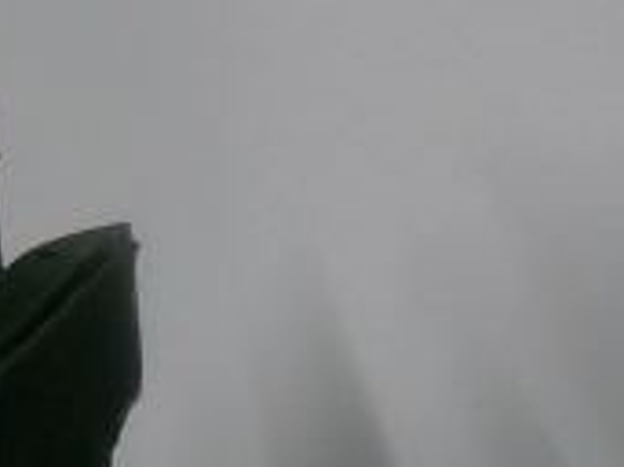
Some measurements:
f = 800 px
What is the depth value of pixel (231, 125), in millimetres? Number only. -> 210
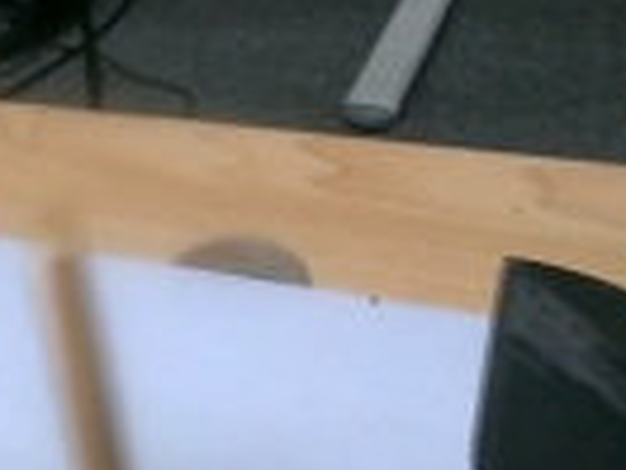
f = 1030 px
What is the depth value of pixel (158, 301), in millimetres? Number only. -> 306
